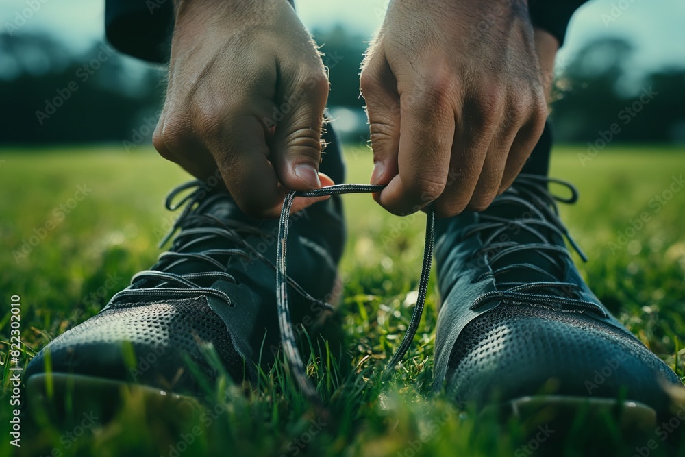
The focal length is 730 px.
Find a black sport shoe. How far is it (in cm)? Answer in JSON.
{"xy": [203, 299], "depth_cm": 33.3}
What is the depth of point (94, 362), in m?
0.27
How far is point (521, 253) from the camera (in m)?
0.37
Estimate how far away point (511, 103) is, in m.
0.31
